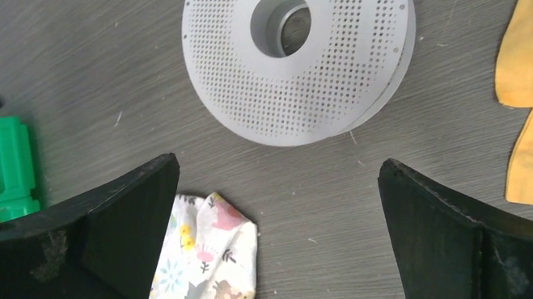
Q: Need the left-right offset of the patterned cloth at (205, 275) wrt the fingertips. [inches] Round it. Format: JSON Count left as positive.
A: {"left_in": 3}
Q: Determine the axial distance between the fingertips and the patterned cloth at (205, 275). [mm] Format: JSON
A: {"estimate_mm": 29}
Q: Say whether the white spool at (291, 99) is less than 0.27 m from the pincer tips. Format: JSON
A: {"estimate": true}
